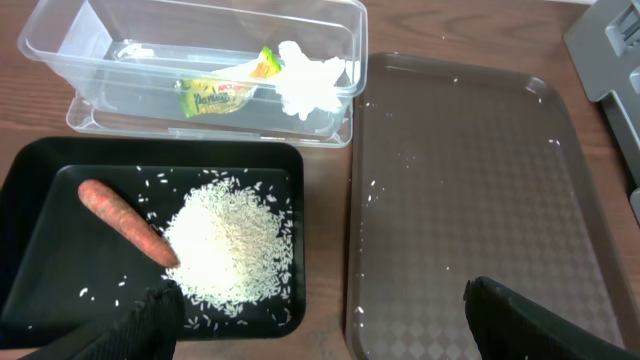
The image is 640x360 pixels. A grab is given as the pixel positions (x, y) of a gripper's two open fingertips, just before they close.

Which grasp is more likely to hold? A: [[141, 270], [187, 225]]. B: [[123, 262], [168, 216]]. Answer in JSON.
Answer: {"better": "B", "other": "off_balance"}

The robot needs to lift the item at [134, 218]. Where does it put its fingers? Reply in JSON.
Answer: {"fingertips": [[113, 244], [151, 209]]}

